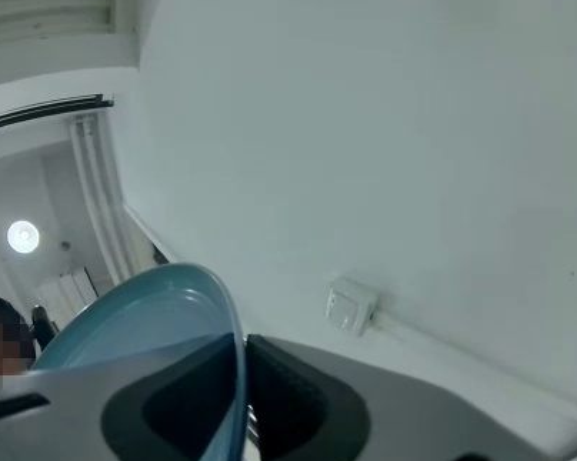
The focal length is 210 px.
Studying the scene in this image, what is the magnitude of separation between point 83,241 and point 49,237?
558 mm

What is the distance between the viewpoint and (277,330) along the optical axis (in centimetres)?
60.7

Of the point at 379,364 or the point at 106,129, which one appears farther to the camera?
the point at 106,129

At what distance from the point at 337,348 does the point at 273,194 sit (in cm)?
37.8

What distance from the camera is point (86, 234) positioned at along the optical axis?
2.480m

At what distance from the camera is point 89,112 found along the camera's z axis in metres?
1.913

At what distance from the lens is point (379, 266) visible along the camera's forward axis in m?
0.352

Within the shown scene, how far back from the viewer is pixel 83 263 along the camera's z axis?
2546 mm

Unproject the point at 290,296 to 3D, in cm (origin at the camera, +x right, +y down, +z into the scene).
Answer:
(0.8, 16.2, 52.5)

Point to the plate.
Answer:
(150,313)

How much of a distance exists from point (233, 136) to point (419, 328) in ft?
1.817

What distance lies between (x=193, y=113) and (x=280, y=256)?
515mm

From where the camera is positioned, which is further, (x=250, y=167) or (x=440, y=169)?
(x=250, y=167)

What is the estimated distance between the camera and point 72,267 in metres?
2.408

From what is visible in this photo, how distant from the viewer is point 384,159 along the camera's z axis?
0.294 m

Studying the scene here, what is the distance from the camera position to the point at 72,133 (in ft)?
6.036

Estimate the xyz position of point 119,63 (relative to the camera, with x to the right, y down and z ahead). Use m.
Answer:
(-0.801, -0.854, 0.698)

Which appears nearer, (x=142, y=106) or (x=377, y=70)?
(x=377, y=70)
